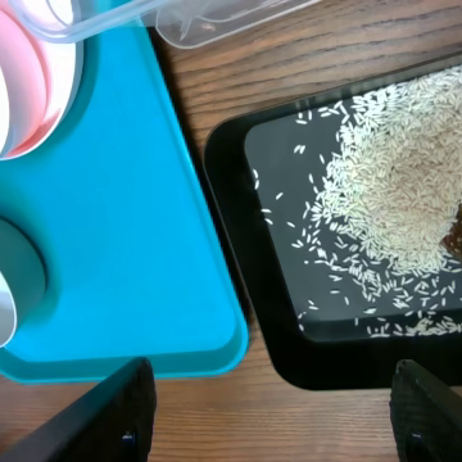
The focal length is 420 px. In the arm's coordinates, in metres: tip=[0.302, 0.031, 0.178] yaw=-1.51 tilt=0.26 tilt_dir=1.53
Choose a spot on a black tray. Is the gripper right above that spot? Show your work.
Black tray: pixel (327, 357)
Spot straight below the gripper: (349, 174)
Gap right in the image ≈ -0.004 m
Gap up in the image ≈ -0.135 m
Image right, in the arm's axes = (cos(yaw), sin(yaw)) = (cos(-1.51), sin(-1.51)) = (0.061, -0.998)
Image up, in the arm's axes = (-sin(yaw), cos(yaw)) = (0.998, 0.061)
Move = gap right × image right + gap up × image up = -0.004 × (0.061, -0.998) + (-0.135) × (0.998, 0.061) = (-0.135, -0.004) m
New position = tip + move = (0.302, 0.031) + (-0.135, -0.004) = (0.167, 0.027) m
Length of the move = √((-0.135)² + (-0.004)²) = 0.135 m
Lined up (within 0.02 m)? 0.135 ≥ 0.02, so no
